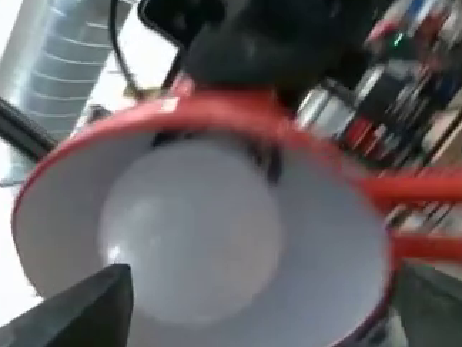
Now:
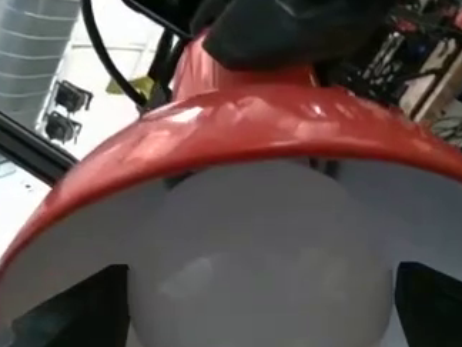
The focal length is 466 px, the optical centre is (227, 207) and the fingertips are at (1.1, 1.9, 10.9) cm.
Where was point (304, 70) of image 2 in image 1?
[266, 89]
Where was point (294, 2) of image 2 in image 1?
[258, 39]
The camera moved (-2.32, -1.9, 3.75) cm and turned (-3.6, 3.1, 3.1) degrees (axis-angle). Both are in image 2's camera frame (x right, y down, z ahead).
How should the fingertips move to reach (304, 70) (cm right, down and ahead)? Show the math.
In image 1: (266, 89)
Lens distortion: small
With the camera's turn undone = (266, 89) rotated by (3.6, -3.1, -3.1) degrees = (234, 56)
Shift in x = 234 - 304 = -70 px
Pixels from centre = 234 - 227 = 7 px
Depth = (focal length * move right - pixels from centre * move ahead) / shift = (466 * (-2.32) - 7 * 3.75) / (-70) = (-1081.12 - 26.25) / (-70) = -1107.37 / (-70) = 15.8 cm
Right of the camera = (x - centre x) * depth / focal length = (304 - 227) * 15.8 / 466 = 2.6 cm
Down from the camera = (y - centre y) * depth / focal length = (70 - 207) * 15.8 / 466 = -4.6 cm
Offset = (right, down, depth) - fingertips = (2.6, -4.6, 15.8) - (1.1, 1.9, 10.9) = (1.5, -6.5, 4.9) cm
Would the fingertips close on that exact spot? no
